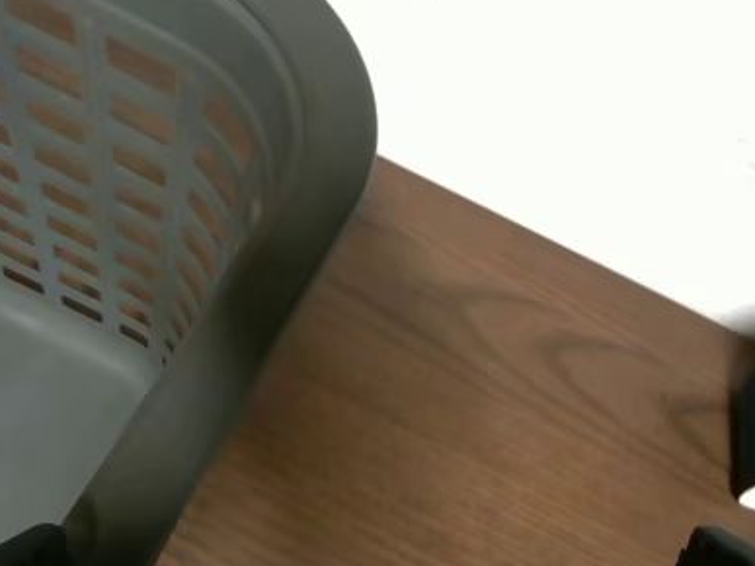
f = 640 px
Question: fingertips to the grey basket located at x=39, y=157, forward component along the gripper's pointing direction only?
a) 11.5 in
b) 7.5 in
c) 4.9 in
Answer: b

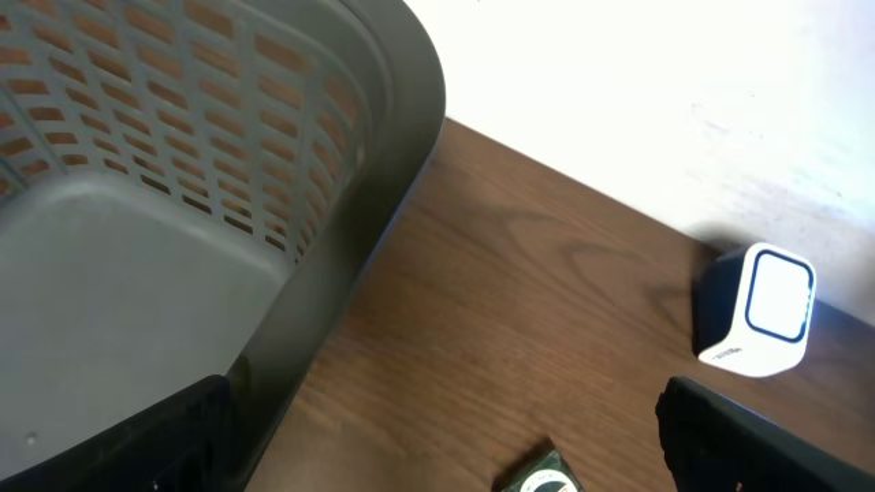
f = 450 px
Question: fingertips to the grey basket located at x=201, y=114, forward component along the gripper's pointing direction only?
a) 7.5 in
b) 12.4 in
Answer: a

